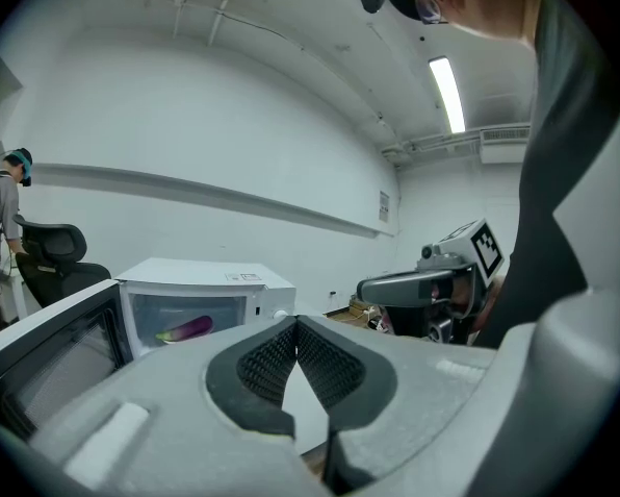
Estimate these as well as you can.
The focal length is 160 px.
**Question:** depth of the spot at pixel (317, 209)
In centimeters, please. Roughly is fine. Don't use digits.
**Answer:** One hundred seventy-seven centimetres.

**Question:** What's farther from the viewpoint: the spot at pixel (285, 214) or the spot at pixel (234, 168)?
**Answer:** The spot at pixel (285, 214).

**Question:** What distance is the spot at pixel (190, 245) from the camera at, in centimeters? Roughly is fine. Don't use digits.
**Answer:** One hundred twelve centimetres.

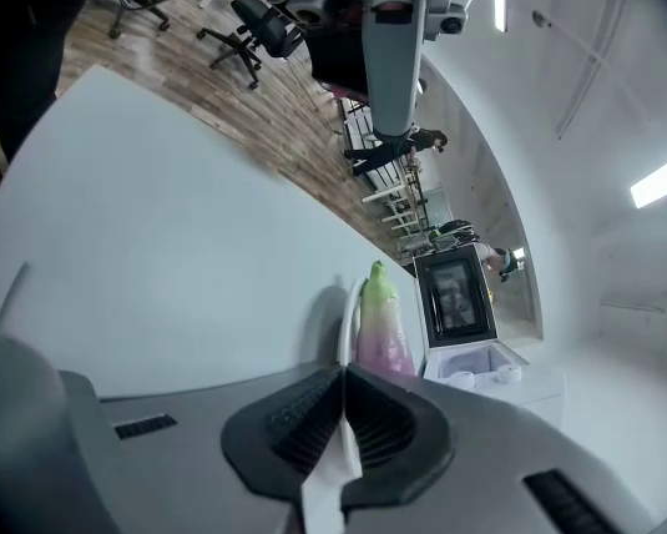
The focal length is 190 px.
**Question:** depth of the spot at pixel (198, 222)
In centimeters, please. Roughly is fine. Don't use digits.
**Answer:** Eight centimetres.

**Question:** What's farther from the viewpoint: the spot at pixel (382, 171) or the spot at pixel (344, 161)?
**Answer:** The spot at pixel (382, 171).

**Question:** What distance is the spot at pixel (278, 132) from the camera at, in centimeters? Roughly is fine. Don't use digits.
**Answer:** One hundred thirty-nine centimetres.

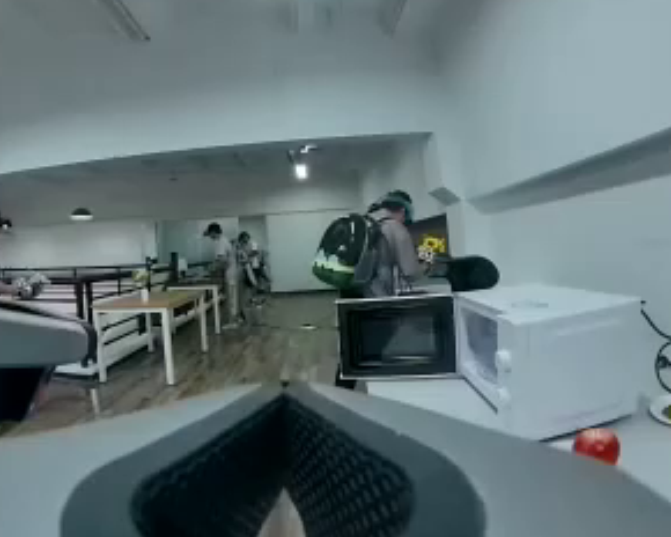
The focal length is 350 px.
**Question:** depth of the spot at pixel (202, 181)
In centimeters, please. Roughly is fine. Don't use digits.
**Answer:** Four hundred seventy centimetres.

**Question:** What's farther from the viewpoint: the spot at pixel (352, 366) or the spot at pixel (503, 394)?
**Answer:** The spot at pixel (352, 366).

**Question:** What distance is the spot at pixel (49, 251) from the camera at, in centimeters? Roughly is fine. Don't use digits.
**Answer:** Four hundred forty-three centimetres.

